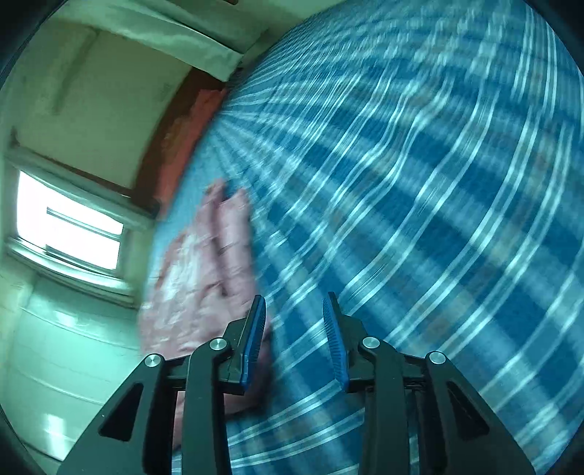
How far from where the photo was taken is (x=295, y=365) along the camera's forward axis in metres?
0.12

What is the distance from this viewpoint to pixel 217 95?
115.0 centimetres

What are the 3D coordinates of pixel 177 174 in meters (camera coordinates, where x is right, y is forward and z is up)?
(-0.755, 1.273, 0.470)

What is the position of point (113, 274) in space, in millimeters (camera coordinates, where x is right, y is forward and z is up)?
(-2191, 2076, -338)

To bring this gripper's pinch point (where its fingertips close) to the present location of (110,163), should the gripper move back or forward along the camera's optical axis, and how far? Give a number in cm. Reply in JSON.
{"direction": "forward", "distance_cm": 134.3}

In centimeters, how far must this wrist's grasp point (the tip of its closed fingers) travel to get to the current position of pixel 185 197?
75.6

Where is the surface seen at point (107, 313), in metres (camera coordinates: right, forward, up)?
(-2.339, 2.009, -0.833)

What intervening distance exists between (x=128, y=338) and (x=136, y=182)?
1757 millimetres

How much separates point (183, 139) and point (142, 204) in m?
0.93

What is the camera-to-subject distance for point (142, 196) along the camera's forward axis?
1.71 metres

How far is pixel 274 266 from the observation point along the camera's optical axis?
0.557 ft

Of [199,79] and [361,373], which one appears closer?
[361,373]

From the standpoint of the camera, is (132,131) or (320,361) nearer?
(320,361)

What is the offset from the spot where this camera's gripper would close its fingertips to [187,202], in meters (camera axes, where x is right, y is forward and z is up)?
(-0.339, 0.519, 0.174)

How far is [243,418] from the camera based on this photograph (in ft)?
0.44

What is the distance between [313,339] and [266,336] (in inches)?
1.70

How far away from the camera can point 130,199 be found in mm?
1688

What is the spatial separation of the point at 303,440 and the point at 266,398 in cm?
4.2

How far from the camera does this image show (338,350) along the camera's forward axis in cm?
7.7

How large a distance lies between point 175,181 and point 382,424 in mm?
1554

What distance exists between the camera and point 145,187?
1.67 meters

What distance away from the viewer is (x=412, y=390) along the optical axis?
0.06 metres

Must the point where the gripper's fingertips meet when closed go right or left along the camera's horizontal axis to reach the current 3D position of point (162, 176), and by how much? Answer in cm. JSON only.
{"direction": "left", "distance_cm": 95.5}

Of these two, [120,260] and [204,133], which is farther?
[120,260]

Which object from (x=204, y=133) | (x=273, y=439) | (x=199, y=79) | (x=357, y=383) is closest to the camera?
(x=357, y=383)

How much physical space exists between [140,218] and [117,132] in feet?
2.81

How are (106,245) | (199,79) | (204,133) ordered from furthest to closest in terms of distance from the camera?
(106,245)
(199,79)
(204,133)
